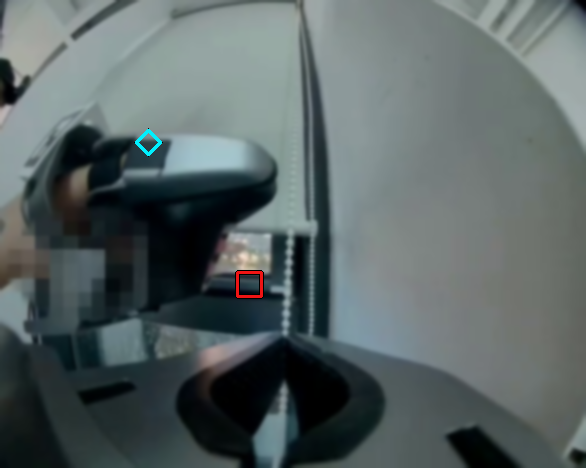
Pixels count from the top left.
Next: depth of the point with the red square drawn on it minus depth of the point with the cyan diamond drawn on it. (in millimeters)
About 178 millimeters
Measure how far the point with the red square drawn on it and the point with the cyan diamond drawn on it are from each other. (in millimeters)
About 216 millimeters
